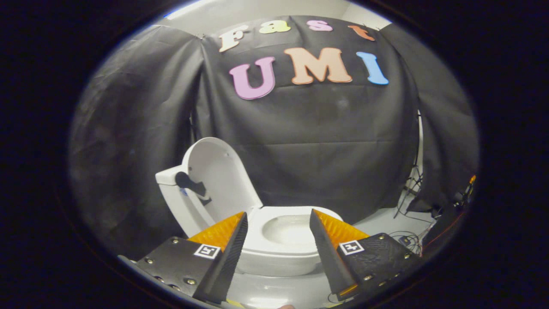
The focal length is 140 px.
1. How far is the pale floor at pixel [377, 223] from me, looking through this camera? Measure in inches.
The depth is 29.9 inches.
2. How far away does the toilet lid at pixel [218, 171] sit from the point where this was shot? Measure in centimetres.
51.2 centimetres or so.
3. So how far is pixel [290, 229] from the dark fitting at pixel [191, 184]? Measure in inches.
My estimate is 18.9 inches.
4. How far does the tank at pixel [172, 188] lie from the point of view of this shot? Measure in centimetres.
I'd say 31.9 centimetres.
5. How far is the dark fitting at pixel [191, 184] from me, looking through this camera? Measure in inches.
Close to 11.7 inches.
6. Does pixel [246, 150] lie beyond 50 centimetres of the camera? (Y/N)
Y.
